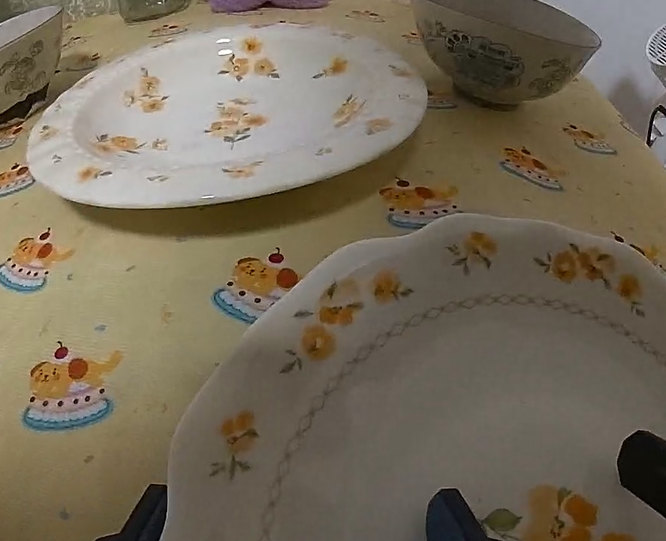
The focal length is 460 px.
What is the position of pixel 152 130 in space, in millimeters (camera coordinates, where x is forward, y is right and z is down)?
(237, -98, -83)

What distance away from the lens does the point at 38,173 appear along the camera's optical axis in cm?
17.3

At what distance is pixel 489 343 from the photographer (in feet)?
0.465

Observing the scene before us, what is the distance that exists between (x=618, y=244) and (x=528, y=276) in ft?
0.130

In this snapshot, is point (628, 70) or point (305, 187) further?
point (628, 70)

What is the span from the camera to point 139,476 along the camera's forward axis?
12.0cm

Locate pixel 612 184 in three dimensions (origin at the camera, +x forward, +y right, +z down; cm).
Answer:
(23.9, 16.6, -6.0)

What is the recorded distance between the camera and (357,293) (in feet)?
0.432

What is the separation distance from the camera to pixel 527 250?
0.149 meters

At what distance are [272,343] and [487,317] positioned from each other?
7.2 cm

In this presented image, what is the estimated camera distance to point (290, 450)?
11.1cm

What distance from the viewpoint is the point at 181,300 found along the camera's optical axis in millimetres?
166

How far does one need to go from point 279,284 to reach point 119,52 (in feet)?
1.059

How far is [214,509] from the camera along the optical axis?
3.58 inches

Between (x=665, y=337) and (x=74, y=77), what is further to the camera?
(x=74, y=77)

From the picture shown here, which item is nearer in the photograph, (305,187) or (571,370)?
(571,370)

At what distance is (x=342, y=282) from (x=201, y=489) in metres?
0.067
